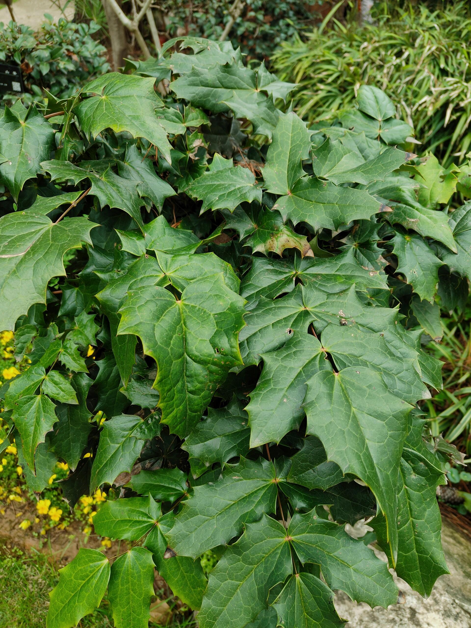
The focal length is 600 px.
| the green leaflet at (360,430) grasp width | 4.8 cm |
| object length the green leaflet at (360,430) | 10.3 cm |
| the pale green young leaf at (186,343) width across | 6.5 cm |
